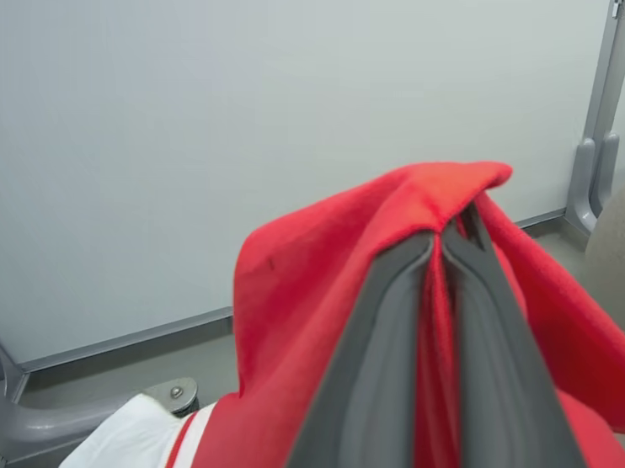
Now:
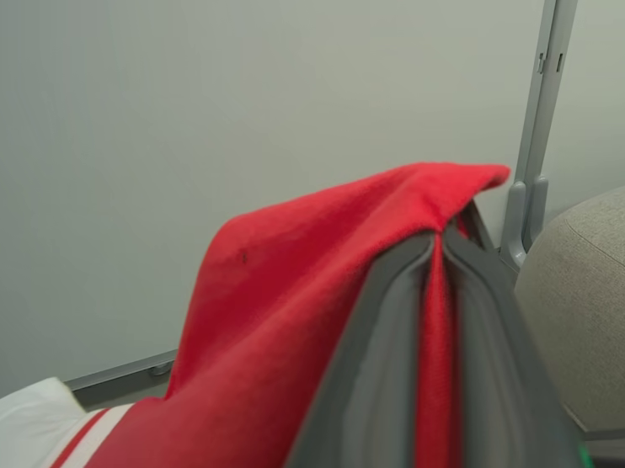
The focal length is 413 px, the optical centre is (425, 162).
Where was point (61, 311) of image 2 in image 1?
[146, 263]
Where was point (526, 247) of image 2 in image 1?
[596, 208]
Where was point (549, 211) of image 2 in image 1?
[622, 169]
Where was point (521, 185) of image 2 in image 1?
[590, 142]
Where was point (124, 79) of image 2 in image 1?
[194, 34]
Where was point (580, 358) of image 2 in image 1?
out of view
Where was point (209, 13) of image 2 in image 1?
out of view
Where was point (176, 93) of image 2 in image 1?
[243, 47]
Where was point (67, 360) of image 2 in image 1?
[154, 309]
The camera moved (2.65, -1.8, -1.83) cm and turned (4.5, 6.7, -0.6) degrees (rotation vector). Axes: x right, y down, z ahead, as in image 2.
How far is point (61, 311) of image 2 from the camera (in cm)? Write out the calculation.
Match in image 1: (146, 263)
Lens distortion: too large to triangulate
Depth ≈ 49.7 cm
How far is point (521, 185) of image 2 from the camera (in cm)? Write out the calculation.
Match in image 1: (590, 142)
Lens distortion: small
Corrected for the turn = (590, 142) rotated by (-4.5, -6.7, 0.6) degrees = (536, 176)
Disparity in x = 536 − 521 = 15 px
Pixels from centre = 536 − 425 = 111 px
Depth = (focal length × move right − pixels from centre × move ahead) / disparity = (413 × 2.65 − 111 × (-1.83)) / 15 = (1094.45 − (-203.13)) / 15 = 1297.58 / 15 = 86.5 cm
